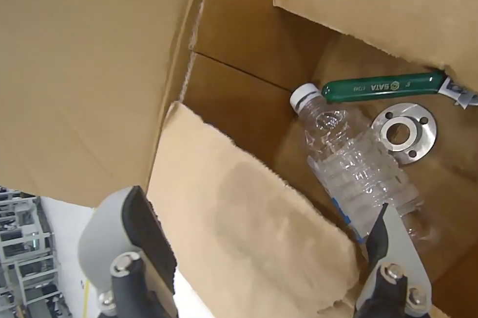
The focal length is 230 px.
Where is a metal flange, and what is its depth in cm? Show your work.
Position in the image: (403, 132)
Edge pixels: (389, 106), (426, 154)
Span in the image = sqrt((426 - 389)**2 + (154 - 106)**2) = 61 px
True span ~ 5.6 cm
Distance from the camera = focal length * true span / span in the image = 230 * 5.6 / 61 = 21.1 cm
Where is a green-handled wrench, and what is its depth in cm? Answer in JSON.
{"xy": [381, 86], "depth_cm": 21.3}
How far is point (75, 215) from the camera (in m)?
2.828
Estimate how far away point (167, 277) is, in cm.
10.0
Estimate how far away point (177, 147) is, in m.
0.177
